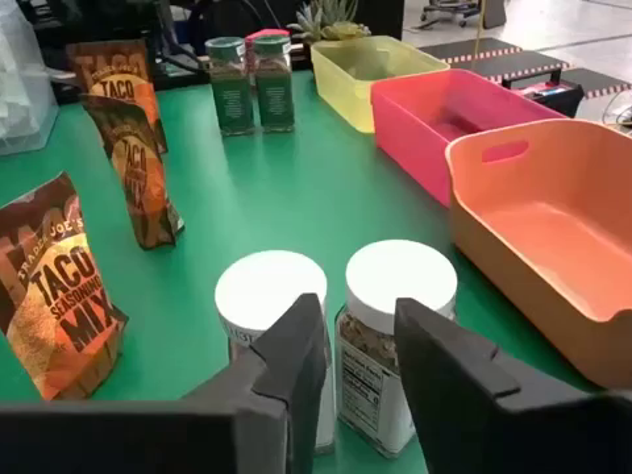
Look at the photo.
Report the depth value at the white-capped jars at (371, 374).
~18.7 centimeters

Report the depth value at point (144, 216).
~34.6 centimeters

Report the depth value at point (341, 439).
~22.6 centimeters

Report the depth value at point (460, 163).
~33.6 centimeters

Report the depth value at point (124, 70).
~44.9 centimeters

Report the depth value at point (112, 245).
~37.3 centimeters

